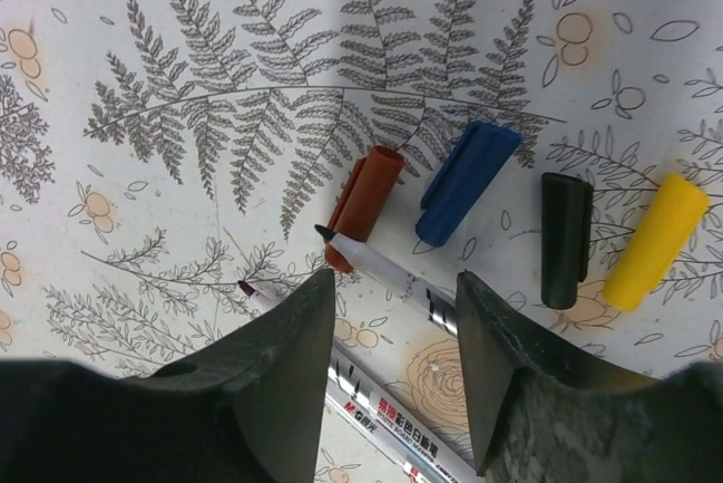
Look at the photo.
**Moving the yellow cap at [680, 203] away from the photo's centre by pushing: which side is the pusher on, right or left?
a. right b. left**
b.

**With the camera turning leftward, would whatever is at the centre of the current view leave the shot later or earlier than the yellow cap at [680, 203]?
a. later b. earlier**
a.

